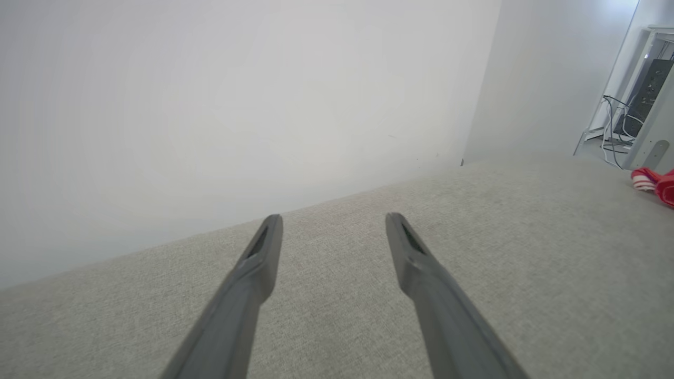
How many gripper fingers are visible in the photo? Two gripper fingers are visible.
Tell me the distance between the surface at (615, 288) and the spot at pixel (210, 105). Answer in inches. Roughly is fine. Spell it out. eighteen inches
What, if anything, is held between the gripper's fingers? The gripper is not holding anything.
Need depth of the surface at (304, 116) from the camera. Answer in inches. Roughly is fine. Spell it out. seventeen inches
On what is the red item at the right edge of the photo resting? The grey, speckled surface.
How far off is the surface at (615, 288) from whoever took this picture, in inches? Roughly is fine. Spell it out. eight inches
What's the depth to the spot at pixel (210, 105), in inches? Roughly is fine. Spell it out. fourteen inches
